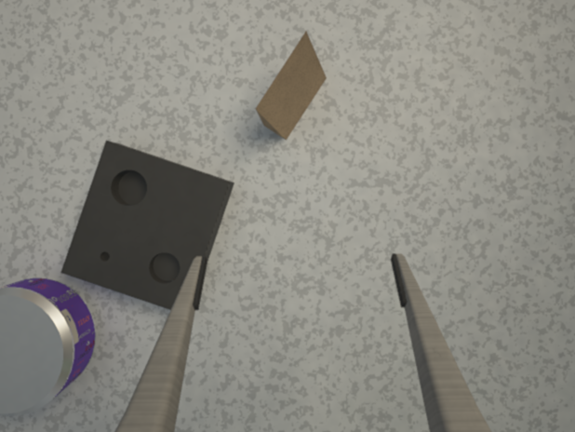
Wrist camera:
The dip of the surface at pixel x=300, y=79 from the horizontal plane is 70°.
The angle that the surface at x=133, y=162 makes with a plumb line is 90°.
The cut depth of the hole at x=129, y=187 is 1.1 cm.
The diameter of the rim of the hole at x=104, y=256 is 0.7 cm.
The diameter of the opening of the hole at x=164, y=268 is 2.1 cm.
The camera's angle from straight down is 4°.
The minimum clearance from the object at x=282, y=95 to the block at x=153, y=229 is 4.8 cm.
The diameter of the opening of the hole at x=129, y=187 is 2.5 cm.
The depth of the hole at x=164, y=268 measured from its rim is 0.7 cm.
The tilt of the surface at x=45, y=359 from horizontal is 0°.
